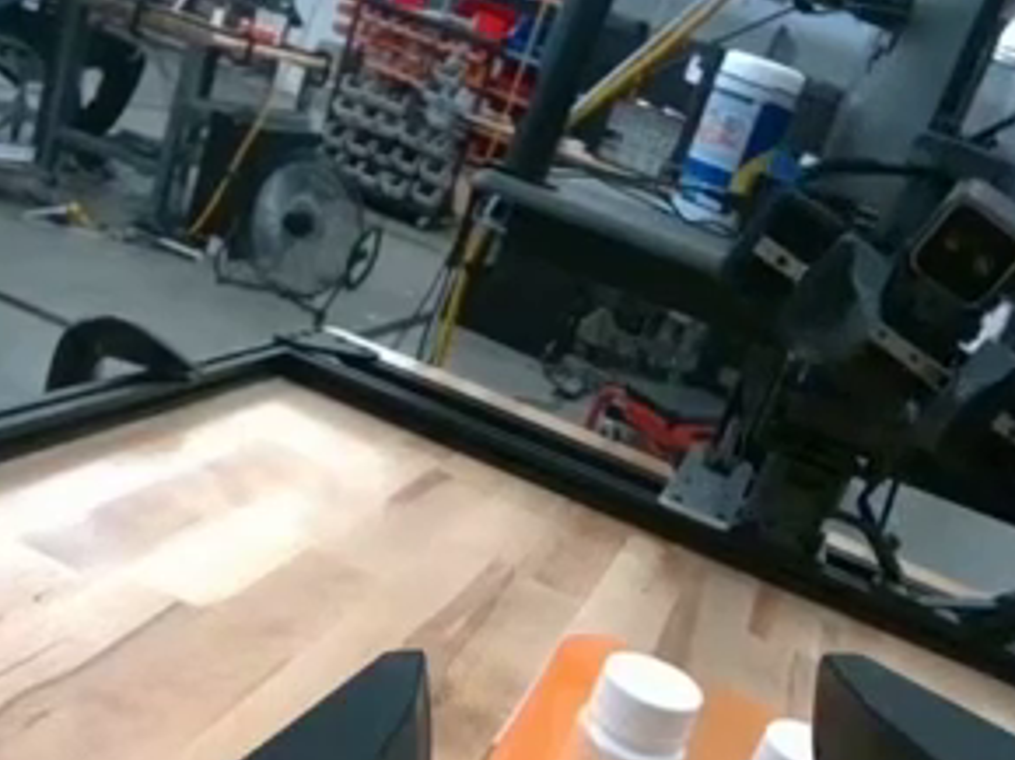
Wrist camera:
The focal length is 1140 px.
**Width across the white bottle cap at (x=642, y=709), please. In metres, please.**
About 0.035 m

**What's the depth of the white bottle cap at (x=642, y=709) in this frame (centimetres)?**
About 38.7 cm

